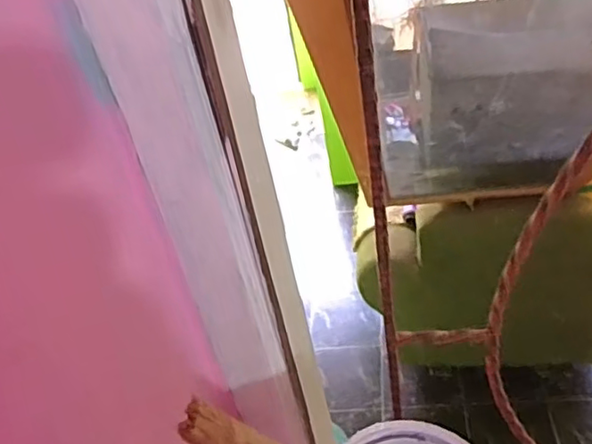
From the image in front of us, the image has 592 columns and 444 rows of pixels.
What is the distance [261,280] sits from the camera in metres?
0.449

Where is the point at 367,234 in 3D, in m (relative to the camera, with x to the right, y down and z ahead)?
(0.266, 0.052, 2.180)

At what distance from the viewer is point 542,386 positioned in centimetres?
210.6

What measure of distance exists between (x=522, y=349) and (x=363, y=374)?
2.055 ft

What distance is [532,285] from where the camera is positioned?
2158 millimetres

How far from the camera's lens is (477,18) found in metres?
1.719

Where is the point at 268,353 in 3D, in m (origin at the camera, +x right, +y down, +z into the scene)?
(-0.019, 0.106, 0.488)

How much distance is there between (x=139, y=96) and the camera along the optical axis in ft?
1.151

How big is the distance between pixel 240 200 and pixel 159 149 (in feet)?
0.203

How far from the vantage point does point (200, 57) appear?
34.3cm

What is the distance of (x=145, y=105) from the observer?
35.4 centimetres

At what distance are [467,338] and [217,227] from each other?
21.9cm

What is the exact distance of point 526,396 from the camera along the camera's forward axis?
2.119m

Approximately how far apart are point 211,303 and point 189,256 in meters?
0.051

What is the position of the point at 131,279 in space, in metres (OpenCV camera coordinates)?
(-0.097, 0.036, 0.379)

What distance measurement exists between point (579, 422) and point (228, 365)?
2.002m

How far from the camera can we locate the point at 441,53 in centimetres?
174.2
